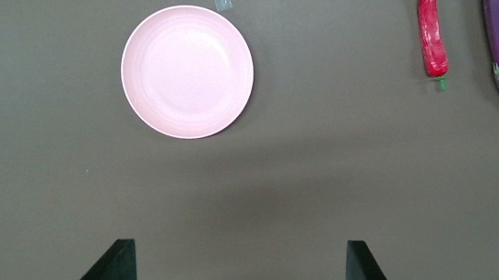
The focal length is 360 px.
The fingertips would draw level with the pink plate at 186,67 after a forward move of 39cm.
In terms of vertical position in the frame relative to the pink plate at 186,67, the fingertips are further down.
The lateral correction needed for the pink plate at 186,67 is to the left.
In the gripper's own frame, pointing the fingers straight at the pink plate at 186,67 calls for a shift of 11cm to the left and 10cm up.
